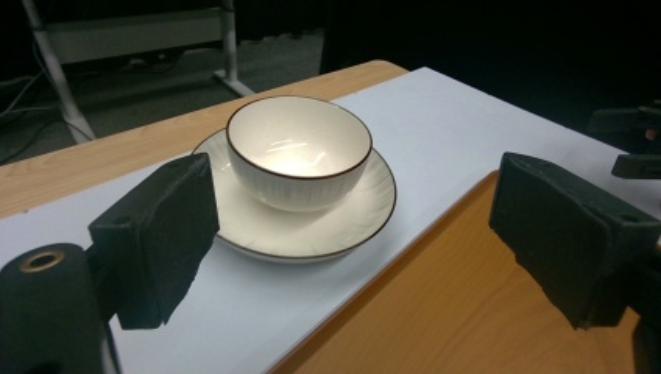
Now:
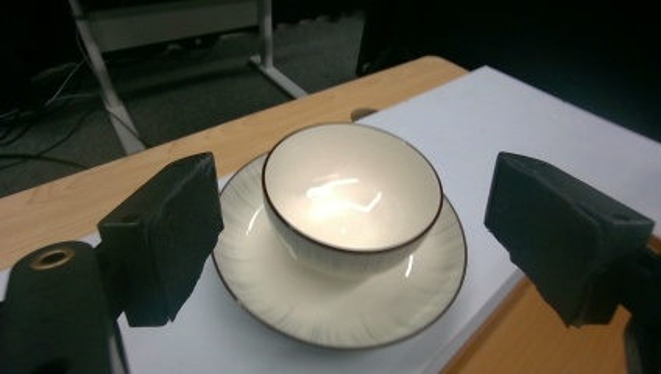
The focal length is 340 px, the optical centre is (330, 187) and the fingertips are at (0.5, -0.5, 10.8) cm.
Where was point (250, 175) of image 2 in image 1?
[216, 143]
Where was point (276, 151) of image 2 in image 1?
[238, 115]
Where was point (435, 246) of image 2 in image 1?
[372, 196]
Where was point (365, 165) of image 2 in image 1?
[313, 131]
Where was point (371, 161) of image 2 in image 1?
[318, 125]
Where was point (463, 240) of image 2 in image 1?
[393, 187]
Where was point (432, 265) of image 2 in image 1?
[369, 209]
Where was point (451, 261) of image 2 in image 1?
[384, 203]
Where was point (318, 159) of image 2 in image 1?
[275, 125]
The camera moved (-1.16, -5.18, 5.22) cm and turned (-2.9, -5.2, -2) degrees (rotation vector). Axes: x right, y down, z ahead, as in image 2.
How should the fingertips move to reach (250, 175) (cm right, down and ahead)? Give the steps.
Same point in image 1: (216, 143)
Lens distortion: small
Corrected for the turn = (216, 143) rotated by (2.9, 5.2, 2) degrees = (250, 123)
Disparity in y = 123 - 175 = -52 px
Pixels from centre = 123 - 187 = -64 px
Depth = (focal length × move down - pixels from centre × move ahead) / disparity = (340 × (-5.18) - (-64) × 5.22) / (-52) = (-1761.2 - (-334.08)) / (-52) = -1427.12 / (-52) = 27.4 cm
Right of the camera = (x - centre x) × depth / focal length = (250 - 330) × 27.4 / 340 = -6.4 cm
Down from the camera = (y - centre y) × depth / focal length = (175 - 187) × 27.4 / 340 = -1.0 cm
Offset = (right, down, depth) - fingertips = (-6.4, -1.0, 27.4) - (0.5, -0.5, 10.8) = (-6.9, -0.5, 16.6) cm
Between the fingers? no
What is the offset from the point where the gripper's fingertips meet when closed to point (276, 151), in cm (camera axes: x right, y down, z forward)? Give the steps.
Same point in image 1: (238, 115)
Lens distortion: small
Corrected for the turn = (238, 115) rotated by (2.9, 5.2, 2) degrees = (272, 96)
Disparity in y = 96 - 151 = -55 px
Pixels from centre = 96 - 187 = -91 px
Depth = (focal length × move down - pixels from centre × move ahead) / disparity = (340 × (-5.18) - (-91) × 5.22) / (-55) = (-1761.2 - (-475.02)) / (-55) = -1286.18 / (-55) = 23.4 cm
Right of the camera = (x - centre x) × depth / focal length = (276 - 330) × 23.4 / 340 = -3.7 cm
Down from the camera = (y - centre y) × depth / focal length = (151 - 187) × 23.4 / 340 = -2.5 cm
Offset = (right, down, depth) - fingertips = (-3.7, -2.5, 23.4) - (0.5, -0.5, 10.8) = (-4.2, -2.0, 12.6) cm
Between the fingers? no
